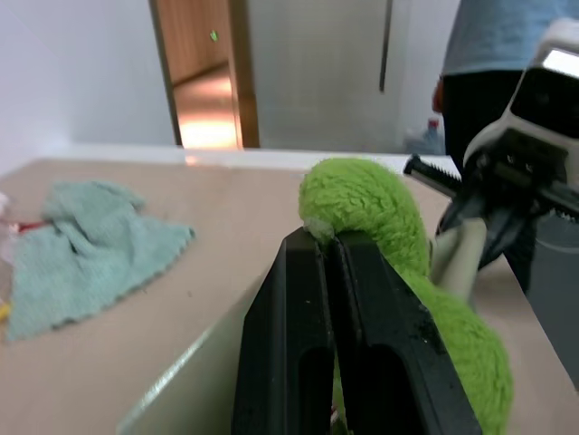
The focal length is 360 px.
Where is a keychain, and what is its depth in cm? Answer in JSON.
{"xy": [362, 213], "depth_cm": 8.7}
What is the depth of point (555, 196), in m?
0.179
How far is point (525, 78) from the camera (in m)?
0.172
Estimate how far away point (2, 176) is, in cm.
62.0
